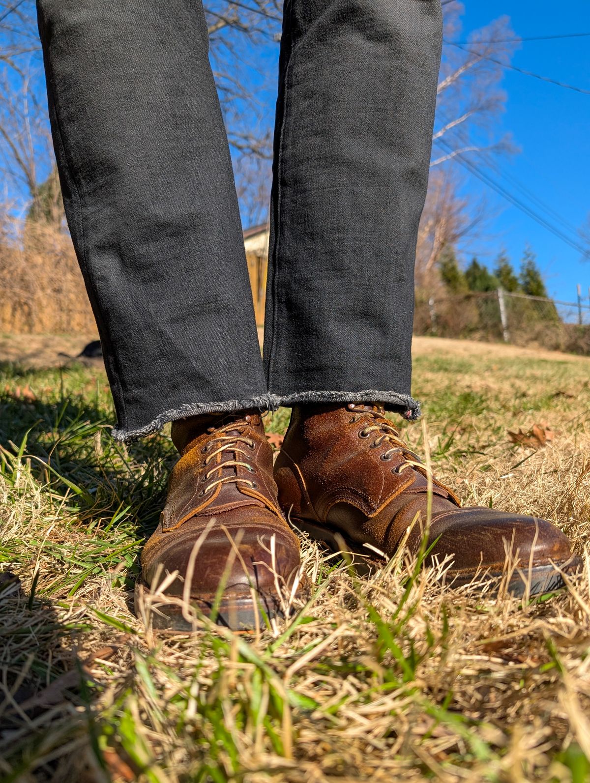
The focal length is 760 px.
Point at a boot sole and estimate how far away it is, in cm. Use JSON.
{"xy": [453, 578], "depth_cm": 55.4}
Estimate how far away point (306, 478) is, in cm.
67.1
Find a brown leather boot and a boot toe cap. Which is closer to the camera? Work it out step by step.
Brown leather boot: pixel (392, 500), depth ≈ 60.8 cm
Boot toe cap: pixel (493, 538), depth ≈ 54.5 cm
Depths: 54.5 < 60.8
Closer to the camera: boot toe cap
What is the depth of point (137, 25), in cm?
59.9
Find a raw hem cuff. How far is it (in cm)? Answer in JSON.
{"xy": [196, 411], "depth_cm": 62.9}
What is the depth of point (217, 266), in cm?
62.6
